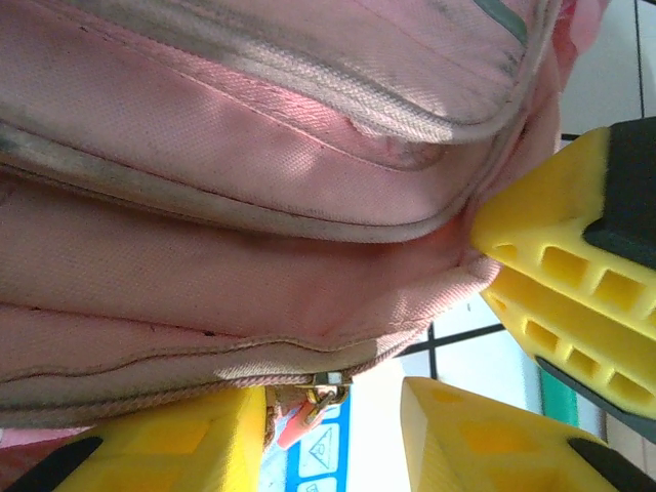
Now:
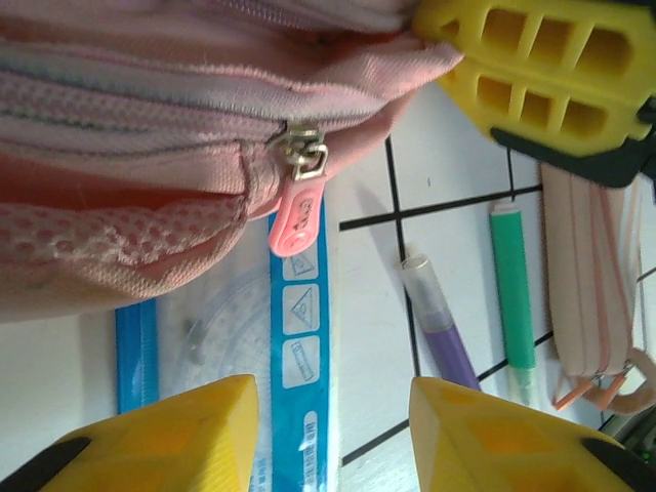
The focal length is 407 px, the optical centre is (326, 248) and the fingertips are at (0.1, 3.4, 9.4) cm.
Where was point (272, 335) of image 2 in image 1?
[287, 478]
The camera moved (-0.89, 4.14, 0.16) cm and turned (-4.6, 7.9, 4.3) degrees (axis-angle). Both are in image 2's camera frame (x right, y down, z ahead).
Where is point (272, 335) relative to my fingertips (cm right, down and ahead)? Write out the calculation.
In image 1: (287, 478)
Lens distortion: small
Corrected for the turn = (287, 478) rotated by (4.6, -7.9, -4.3) degrees = (248, 445)
Shift in y = 445 - 335 = 110 px
Pixels from centre = 445 - 248 = 197 px
Depth = (focal length * move down - pixels from centre * move ahead) / shift = (407 * 4.14 - 197 * 0.16) / 110 = (1684.98 - 31.52) / 110 = 1653.46 / 110 = 15.0 cm
Right of the camera = (x - centre x) * depth / focal length = (272 - 326) * 15.0 / 407 = -2.0 cm
Down from the camera = (y - centre y) * depth / focal length = (335 - 248) * 15.0 / 407 = 3.2 cm
From the fingertips = (right, down, depth) - fingertips = (-2.0, 3.2, 15.0) - (0.1, 3.4, 9.4) = (-2.1, -0.2, 5.6) cm
Between the fingers? no
